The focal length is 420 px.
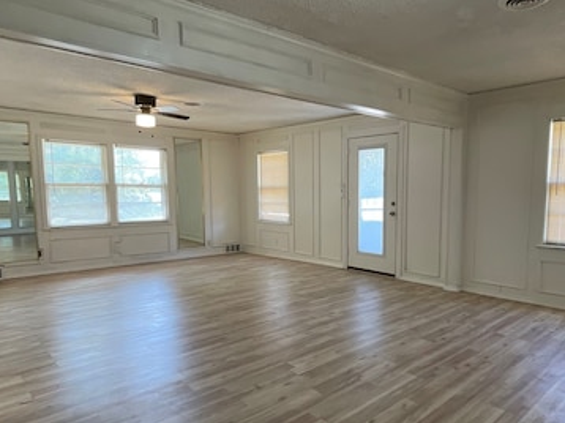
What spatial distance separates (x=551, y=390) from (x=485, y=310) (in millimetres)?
1807

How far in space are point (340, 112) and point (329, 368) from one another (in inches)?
175

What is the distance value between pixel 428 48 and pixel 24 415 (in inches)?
149

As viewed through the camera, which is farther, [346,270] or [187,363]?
[346,270]

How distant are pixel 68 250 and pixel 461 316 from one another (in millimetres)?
5990

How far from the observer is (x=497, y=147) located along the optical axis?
4.78 meters

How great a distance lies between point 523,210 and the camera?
15.0 feet

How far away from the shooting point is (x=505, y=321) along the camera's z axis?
3.88 metres

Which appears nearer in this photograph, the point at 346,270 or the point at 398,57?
the point at 398,57

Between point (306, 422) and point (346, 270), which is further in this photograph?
point (346, 270)

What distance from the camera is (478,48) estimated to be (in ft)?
11.0

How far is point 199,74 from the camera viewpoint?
9.39 feet

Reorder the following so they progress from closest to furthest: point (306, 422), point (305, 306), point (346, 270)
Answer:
point (306, 422) → point (305, 306) → point (346, 270)

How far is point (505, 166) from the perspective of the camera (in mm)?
4706

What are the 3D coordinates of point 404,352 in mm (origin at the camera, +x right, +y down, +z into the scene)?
(990, 1136, 3186)

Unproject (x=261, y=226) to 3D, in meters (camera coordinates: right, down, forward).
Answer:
(-0.37, 0.33, 8.36)

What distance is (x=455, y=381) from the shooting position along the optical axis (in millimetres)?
2674

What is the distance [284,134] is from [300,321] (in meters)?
4.38

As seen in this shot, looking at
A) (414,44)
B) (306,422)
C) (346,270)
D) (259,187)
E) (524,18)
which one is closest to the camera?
(306,422)

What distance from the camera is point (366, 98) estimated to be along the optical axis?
383 cm

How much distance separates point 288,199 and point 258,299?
3090mm

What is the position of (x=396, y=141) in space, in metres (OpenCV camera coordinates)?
(1.68, -0.99, 5.97)

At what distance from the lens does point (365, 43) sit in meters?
3.32
